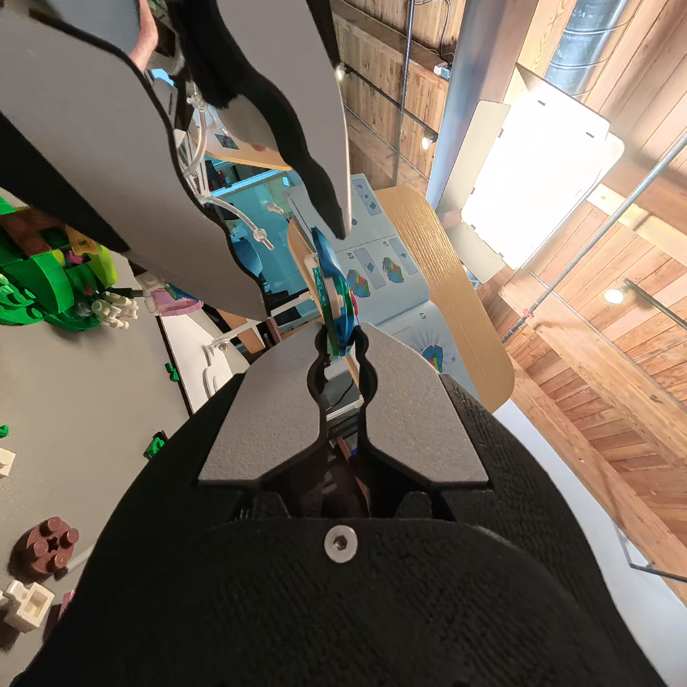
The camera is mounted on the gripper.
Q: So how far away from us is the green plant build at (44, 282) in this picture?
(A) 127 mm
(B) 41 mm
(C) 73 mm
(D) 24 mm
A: A
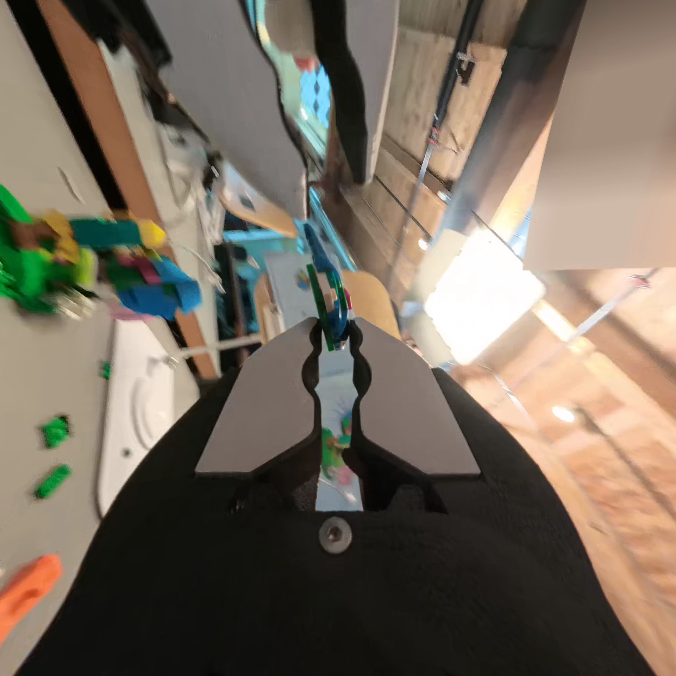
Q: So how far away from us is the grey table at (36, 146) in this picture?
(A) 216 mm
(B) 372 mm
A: A
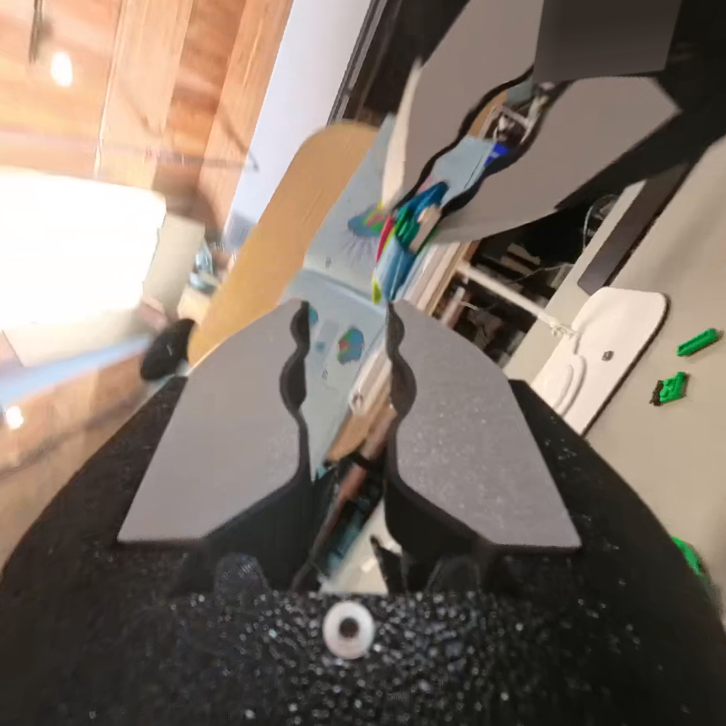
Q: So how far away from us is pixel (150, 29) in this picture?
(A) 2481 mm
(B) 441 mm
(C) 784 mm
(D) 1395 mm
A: A
